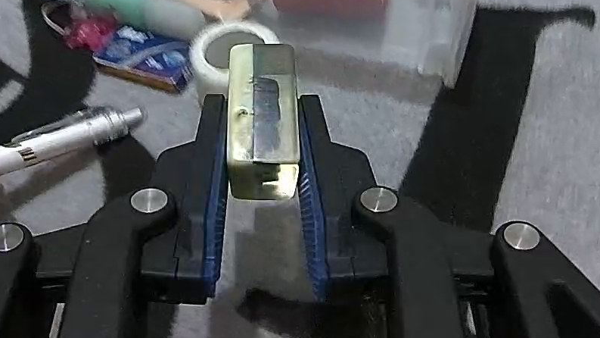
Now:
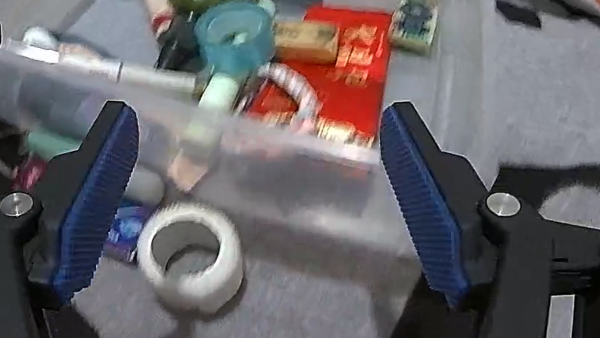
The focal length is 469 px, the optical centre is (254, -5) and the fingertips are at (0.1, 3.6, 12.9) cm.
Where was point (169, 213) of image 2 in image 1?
[219, 28]
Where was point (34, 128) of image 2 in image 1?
out of view
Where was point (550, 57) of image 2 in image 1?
out of view
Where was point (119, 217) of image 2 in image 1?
[162, 51]
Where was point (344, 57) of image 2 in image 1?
out of view
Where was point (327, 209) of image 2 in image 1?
[352, 40]
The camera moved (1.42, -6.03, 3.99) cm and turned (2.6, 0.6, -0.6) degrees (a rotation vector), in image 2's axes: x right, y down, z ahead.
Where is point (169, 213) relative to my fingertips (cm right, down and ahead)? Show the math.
In image 1: (219, 28)
Lens distortion: too large to triangulate
Depth by eye ≈ 16.4 cm
Right of the camera ≈ -3.2 cm
Down from the camera ≈ 8.4 cm
Offset = (right, down, depth) − fingertips = (-3.2, 8.4, 16.4) − (0.1, 3.6, 12.9) = (-3.3, 4.8, 3.5) cm
Between the fingers? no
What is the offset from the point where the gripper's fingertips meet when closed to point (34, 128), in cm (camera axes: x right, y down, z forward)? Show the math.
In image 1: out of view, so can't triangulate
Depth by eye ≈ 21.5 cm
Right of the camera ≈ -11.3 cm
Down from the camera ≈ 6.9 cm
Offset = (right, down, depth) − fingertips = (-11.3, 6.9, 21.5) − (0.1, 3.6, 12.9) = (-11.4, 3.3, 8.6) cm
Between the fingers? no
